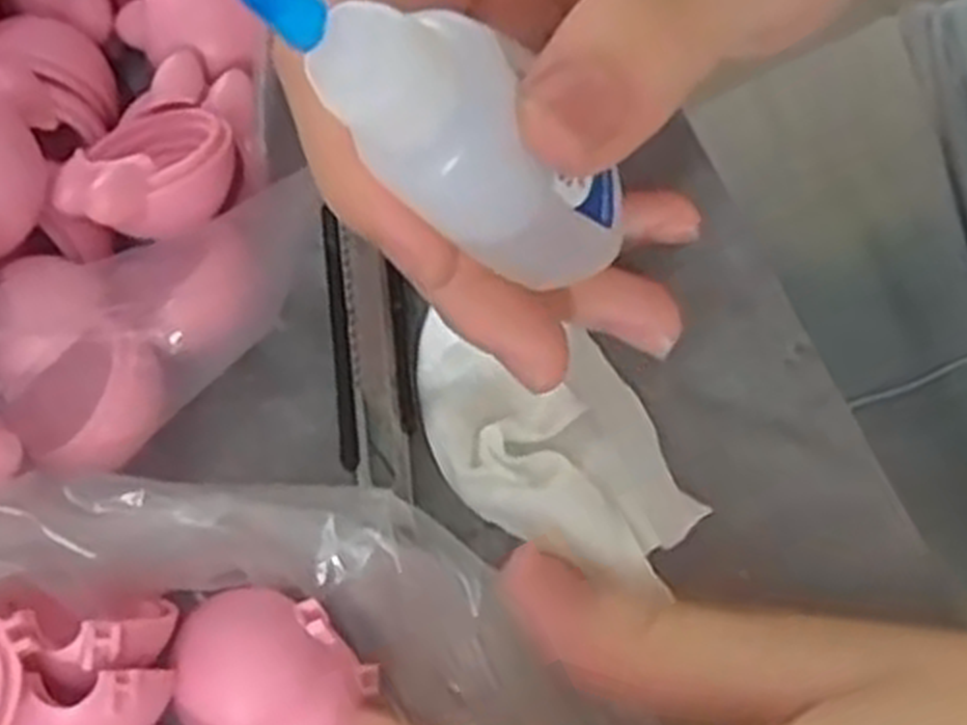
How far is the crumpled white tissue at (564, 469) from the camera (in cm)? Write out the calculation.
Edges: (420, 390), (710, 508)
Real size ≈ 5.9 cm
Size in pixels = √((710 - 420)² + (508 - 390)²) = 313 px
Focal length ≈ 1120 px
Distance from the camera = focal length · real size / size in pixels = 1120 · 5.9 / 313 = 21.1 cm
